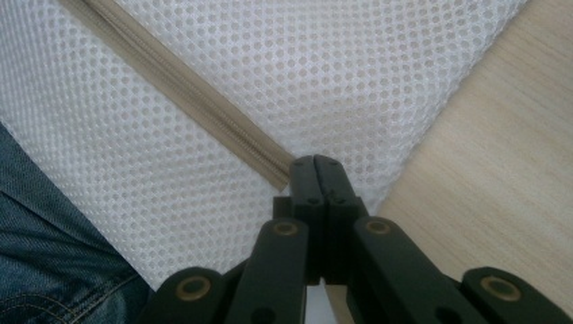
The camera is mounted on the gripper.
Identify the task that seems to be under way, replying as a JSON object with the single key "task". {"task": "working the zipper on a mesh bag"}
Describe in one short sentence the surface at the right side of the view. It is a light surface with a wood-grain look.
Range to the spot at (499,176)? 10.1 cm.
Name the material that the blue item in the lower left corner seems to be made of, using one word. Denim
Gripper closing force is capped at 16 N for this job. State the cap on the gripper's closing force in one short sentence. The gripper's closing force is capped at 16 N.
